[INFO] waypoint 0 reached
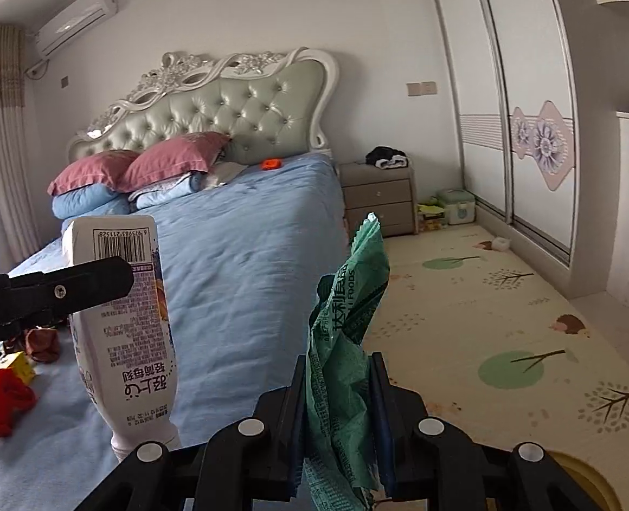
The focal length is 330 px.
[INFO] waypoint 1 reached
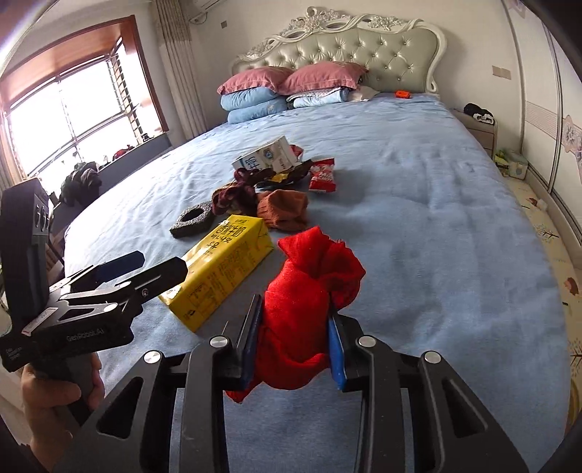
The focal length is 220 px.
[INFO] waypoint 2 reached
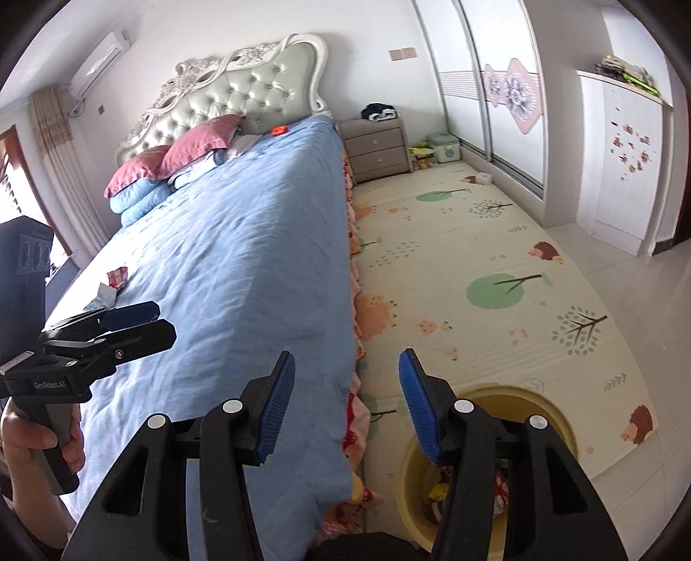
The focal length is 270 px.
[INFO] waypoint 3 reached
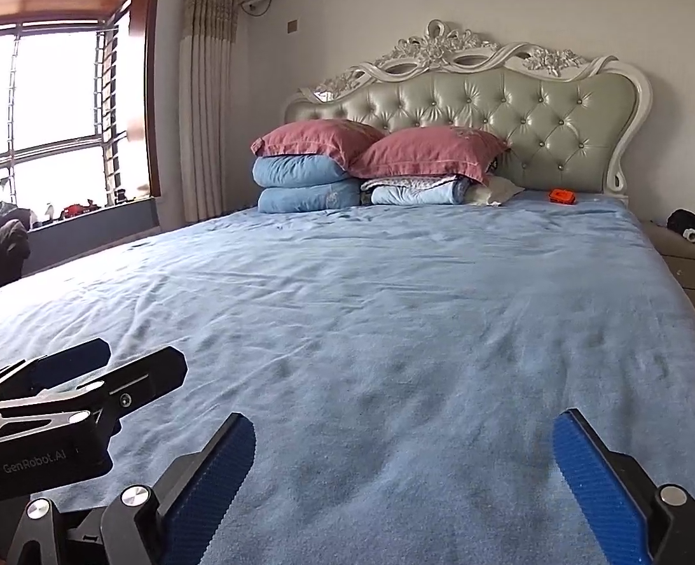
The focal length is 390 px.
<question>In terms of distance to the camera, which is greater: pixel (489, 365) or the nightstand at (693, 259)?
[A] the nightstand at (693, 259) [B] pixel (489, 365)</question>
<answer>A</answer>
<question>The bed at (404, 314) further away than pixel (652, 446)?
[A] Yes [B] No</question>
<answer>A</answer>
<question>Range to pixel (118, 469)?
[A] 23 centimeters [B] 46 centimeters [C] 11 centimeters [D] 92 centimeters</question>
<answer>A</answer>
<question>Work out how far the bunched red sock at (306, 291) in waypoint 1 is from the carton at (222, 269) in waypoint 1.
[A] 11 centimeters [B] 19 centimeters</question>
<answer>A</answer>
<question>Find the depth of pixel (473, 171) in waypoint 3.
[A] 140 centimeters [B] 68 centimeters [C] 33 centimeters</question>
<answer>A</answer>
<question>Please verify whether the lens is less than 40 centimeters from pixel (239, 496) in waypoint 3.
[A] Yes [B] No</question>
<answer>A</answer>
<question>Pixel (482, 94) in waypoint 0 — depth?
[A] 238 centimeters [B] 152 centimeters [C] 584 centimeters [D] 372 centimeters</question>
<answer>B</answer>
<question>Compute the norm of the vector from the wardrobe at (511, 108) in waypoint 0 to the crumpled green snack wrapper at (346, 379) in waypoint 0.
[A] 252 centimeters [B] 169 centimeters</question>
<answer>B</answer>
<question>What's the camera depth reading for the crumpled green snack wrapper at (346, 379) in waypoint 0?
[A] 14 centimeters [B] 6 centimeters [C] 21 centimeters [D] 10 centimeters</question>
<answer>D</answer>
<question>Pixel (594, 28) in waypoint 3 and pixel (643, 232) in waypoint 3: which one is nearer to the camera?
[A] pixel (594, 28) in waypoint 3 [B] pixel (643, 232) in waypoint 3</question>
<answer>B</answer>
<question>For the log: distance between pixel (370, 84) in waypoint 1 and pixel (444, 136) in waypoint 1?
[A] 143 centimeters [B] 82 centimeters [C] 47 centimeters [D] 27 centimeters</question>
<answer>A</answer>
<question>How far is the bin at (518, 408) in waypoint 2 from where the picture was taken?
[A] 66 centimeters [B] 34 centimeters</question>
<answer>B</answer>
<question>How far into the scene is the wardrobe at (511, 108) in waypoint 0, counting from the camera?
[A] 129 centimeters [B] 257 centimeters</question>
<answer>A</answer>
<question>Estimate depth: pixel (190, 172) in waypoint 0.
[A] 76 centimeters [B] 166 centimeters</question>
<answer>B</answer>
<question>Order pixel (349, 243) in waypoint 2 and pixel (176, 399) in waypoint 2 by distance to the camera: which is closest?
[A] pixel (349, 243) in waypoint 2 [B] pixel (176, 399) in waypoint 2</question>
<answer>B</answer>
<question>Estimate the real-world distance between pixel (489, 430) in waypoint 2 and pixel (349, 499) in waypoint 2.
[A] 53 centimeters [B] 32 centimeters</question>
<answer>B</answer>
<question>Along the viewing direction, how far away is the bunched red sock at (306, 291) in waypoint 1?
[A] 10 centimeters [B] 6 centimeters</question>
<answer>A</answer>
